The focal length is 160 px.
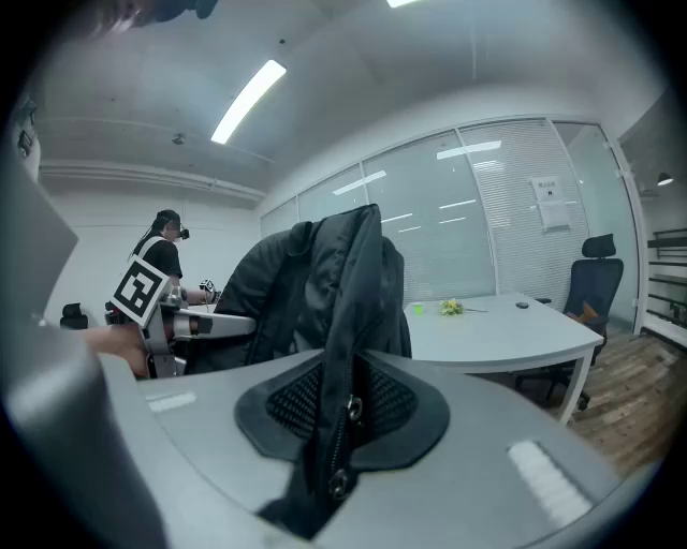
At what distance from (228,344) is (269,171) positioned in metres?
3.34

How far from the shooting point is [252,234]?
9.110ft

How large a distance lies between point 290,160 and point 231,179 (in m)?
1.10

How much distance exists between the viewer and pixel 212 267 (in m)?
2.19

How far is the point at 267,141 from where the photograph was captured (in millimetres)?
2096

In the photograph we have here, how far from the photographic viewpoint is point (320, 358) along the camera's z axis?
0.318 feet

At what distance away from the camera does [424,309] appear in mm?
1158

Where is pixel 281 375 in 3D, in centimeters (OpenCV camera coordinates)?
(-3.1, 5.1, 6.8)

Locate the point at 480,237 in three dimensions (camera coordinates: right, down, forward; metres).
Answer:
(1.134, -0.286, 1.120)

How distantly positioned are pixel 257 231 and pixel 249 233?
0.15 metres

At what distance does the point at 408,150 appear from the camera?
1.36 metres

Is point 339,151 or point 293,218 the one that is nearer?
point 339,151

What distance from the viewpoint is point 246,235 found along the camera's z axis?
268.2 centimetres

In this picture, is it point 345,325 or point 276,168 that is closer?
point 345,325

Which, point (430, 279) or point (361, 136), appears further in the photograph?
point (361, 136)

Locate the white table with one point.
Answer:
(506, 334)

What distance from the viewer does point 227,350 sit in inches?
7.02

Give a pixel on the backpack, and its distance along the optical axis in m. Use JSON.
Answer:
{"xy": [350, 323], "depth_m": 0.109}

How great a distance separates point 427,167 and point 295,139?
2162 millimetres
